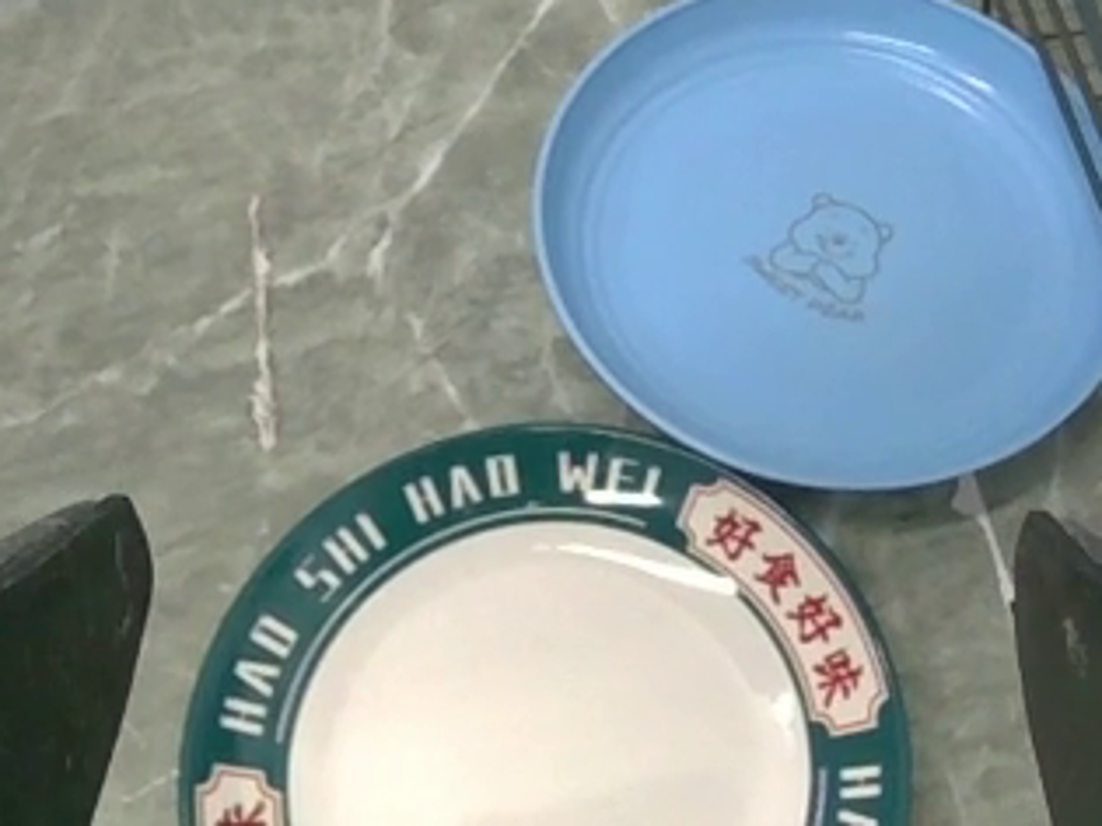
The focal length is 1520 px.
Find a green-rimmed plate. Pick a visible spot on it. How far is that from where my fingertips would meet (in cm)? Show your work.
Where the fingertips would meet: at (574, 544), depth ≈ 14.9 cm
Green-rimmed plate: at (544, 761), depth ≈ 43.3 cm
Forward = object depth - fingertip depth = 43.3 - 14.9 = 28.4 cm
Right of the fingertips ≈ -2.0 cm
Down from the fingertips ≈ 9.5 cm
Total distance = sqrt(forward^2 + right^2 + down^2) = sqrt(28.4^2 + (-2.0)^2 + 9.5^2) = 30.0 cm
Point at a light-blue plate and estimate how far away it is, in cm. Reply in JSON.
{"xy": [830, 267], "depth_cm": 50.9}
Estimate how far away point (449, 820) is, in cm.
42.3
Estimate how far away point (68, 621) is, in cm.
12.9
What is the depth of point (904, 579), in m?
0.479
